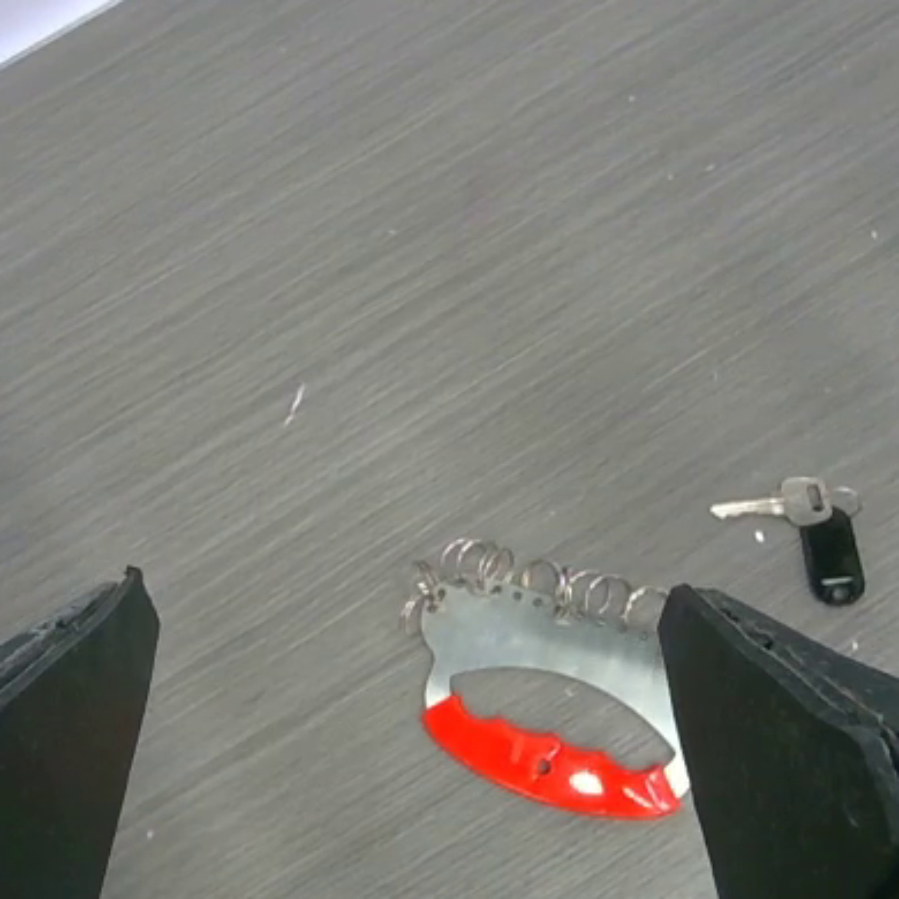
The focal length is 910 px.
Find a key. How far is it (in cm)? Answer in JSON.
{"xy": [803, 499], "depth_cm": 41.7}
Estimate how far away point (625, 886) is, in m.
0.378
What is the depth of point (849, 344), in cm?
44.0
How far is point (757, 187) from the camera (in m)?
0.475
